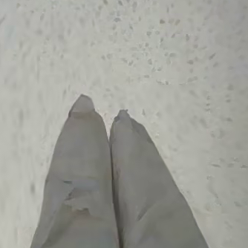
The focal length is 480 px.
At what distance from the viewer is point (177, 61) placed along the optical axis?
10.58 inches

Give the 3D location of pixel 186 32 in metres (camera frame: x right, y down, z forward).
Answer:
(0.033, -0.050, 0.272)

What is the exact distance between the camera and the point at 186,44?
271mm

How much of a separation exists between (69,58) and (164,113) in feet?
0.195

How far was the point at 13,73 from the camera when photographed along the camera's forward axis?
0.850ft

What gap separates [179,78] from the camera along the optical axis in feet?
0.876

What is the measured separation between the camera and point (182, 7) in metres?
0.275

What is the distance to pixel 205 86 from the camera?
26.7cm

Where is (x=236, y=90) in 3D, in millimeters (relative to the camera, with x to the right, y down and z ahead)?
(59, -17, 268)

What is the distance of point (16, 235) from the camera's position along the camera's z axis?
243mm

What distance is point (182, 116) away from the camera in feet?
0.861

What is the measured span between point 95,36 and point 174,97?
0.054 metres

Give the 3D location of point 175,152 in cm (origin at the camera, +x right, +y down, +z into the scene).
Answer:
(2.6, 1.6, 25.8)

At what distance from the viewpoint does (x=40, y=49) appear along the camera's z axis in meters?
0.263
